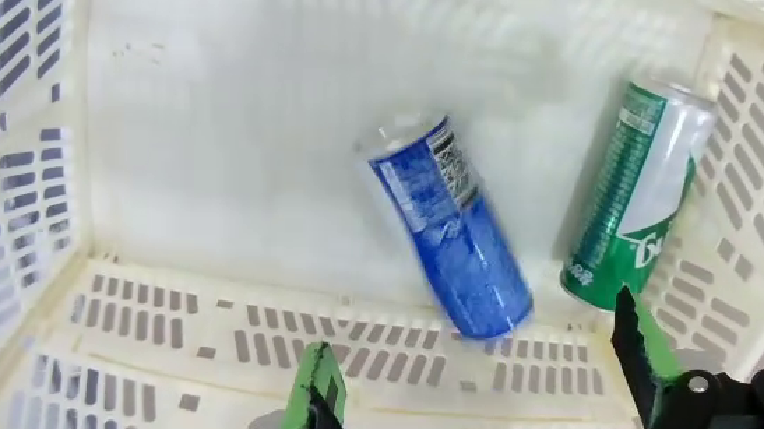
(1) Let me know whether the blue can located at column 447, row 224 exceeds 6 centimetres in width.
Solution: No
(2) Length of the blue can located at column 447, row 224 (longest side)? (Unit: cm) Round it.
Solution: 14
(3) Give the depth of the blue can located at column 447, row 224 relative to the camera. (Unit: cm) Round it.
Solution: 25
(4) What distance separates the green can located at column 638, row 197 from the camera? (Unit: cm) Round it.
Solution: 26
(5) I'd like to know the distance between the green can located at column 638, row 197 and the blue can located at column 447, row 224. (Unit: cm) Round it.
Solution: 10
